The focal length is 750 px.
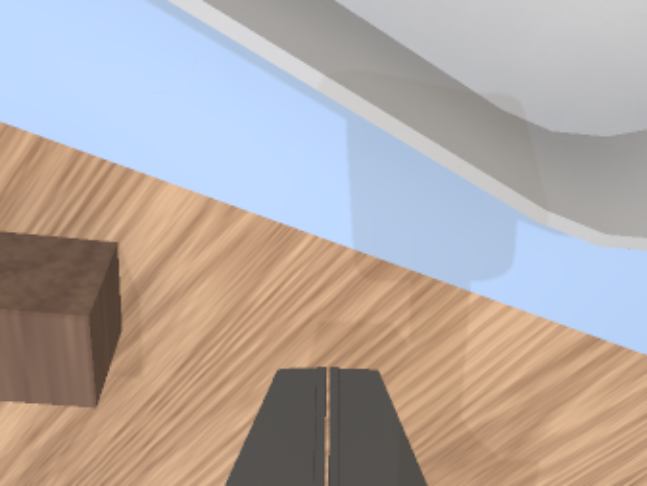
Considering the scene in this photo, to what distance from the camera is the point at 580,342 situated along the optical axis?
0.215 m

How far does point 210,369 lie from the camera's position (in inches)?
8.72

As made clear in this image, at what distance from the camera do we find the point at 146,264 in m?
0.199

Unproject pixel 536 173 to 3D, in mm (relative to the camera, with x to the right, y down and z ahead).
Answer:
(42, -14, 147)

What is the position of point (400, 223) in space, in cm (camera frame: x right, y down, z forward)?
(2.0, -0.5, 19.1)

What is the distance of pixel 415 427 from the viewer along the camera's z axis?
0.236 m

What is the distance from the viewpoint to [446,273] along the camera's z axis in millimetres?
200

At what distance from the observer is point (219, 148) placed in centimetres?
17.8

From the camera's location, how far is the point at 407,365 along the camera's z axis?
221mm

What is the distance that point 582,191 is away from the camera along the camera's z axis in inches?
5.92
